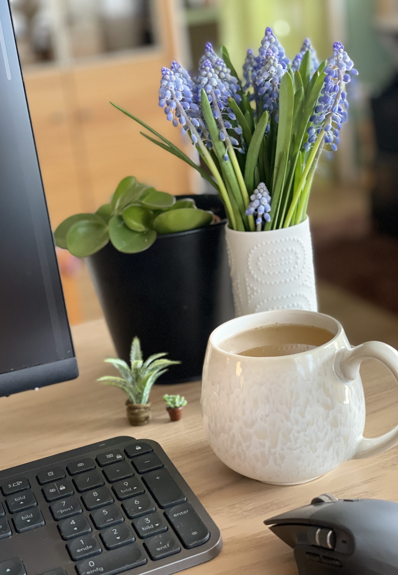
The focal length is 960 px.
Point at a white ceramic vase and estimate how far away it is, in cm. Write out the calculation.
Location: (272, 269)
Endpoints: (227, 249), (315, 288)
Size in pixels = sqrt((315 - 227)^2 + (288 - 249)^2) = 96 px
Real size: about 7.3 cm
Depth = focal length * real size / size in pixels = 960 * 7.3 / 96 = 73.0 cm
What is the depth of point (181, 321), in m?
0.763
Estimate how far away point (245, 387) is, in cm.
60.2
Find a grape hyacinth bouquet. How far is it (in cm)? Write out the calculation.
Location: (258, 126)
Endpoints: (212, 184), (334, 43)
Size in pixels = sqrt((334 - 212)^2 + (184 - 43)^2) = 186 px
Real size: about 13.6 cm
Depth = focal length * real size / size in pixels = 960 * 13.6 / 186 = 70.2 cm
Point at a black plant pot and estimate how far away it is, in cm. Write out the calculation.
Location: (168, 294)
Endpoints: (127, 360), (216, 197)
Size in pixels = sqrt((216 - 127)^2 + (360 - 197)^2) = 186 px
Real size: about 14.8 cm
Depth = focal length * real size / size in pixels = 960 * 14.8 / 186 = 76.4 cm
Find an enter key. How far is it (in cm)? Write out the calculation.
Location: (188, 525)
Endpoints: (173, 507), (202, 544)
Size in pixels = sqrt((202 - 173)^2 + (544 - 507)^2) = 47 px
Real size: about 2.9 cm
Depth = focal length * real size / size in pixels = 960 * 2.9 / 47 = 59.2 cm
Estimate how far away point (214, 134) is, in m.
0.675
